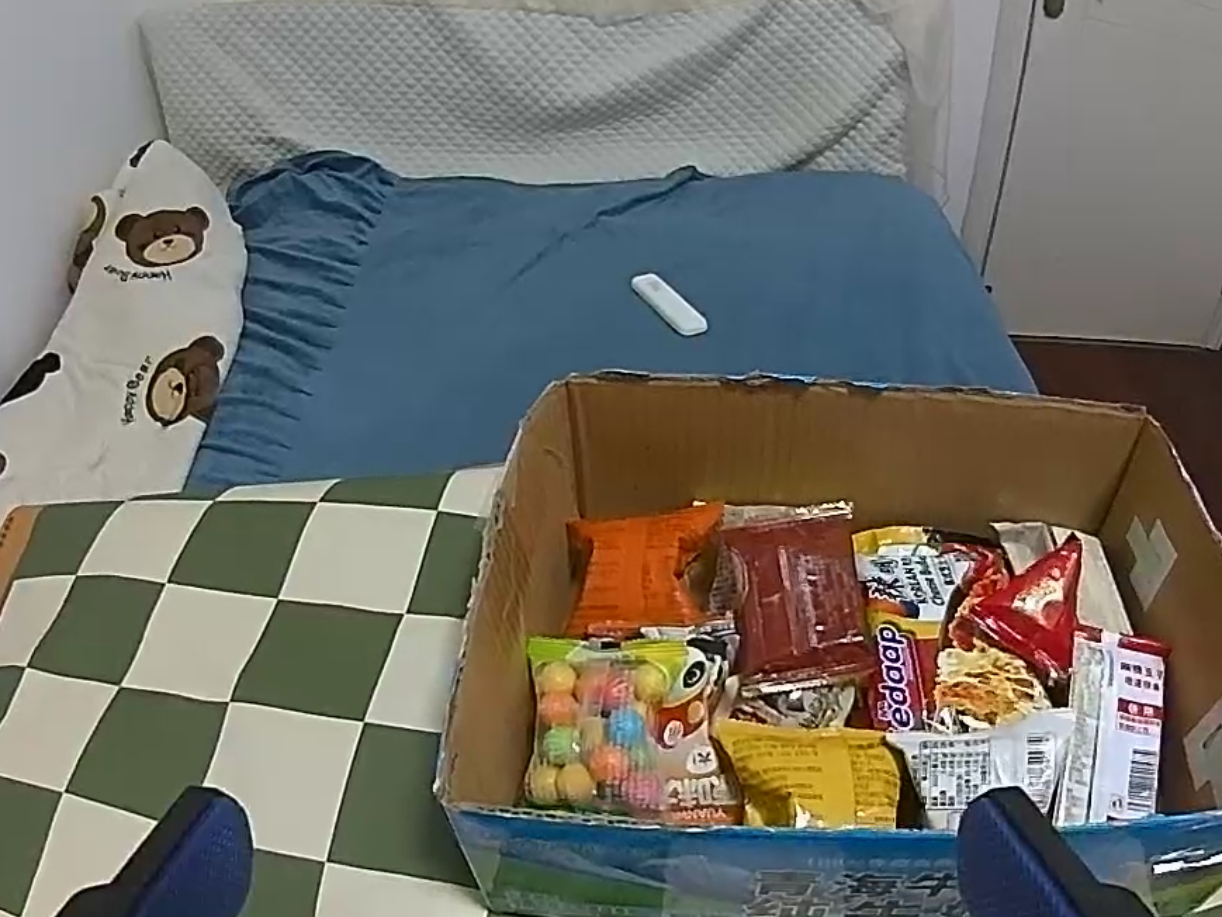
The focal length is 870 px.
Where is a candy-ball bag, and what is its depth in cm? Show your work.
Location: (601, 733)
Edge pixels: (533, 728), (710, 728)
Size in pixels = 710 − 533 = 177 px
Actual size ≈ 7.6 cm
Depth = focal length × actual size ÷ size in pixels = 870 × 7.6 ÷ 177 = 37.4 cm
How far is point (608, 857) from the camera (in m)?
0.281
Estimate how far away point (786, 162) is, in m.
1.499
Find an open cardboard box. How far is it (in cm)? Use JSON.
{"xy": [1214, 554], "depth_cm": 33.1}
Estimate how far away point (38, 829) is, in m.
0.366
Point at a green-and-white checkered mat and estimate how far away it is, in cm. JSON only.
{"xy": [258, 653], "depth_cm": 44.1}
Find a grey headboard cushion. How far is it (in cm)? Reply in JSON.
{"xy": [525, 78], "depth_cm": 139.8}
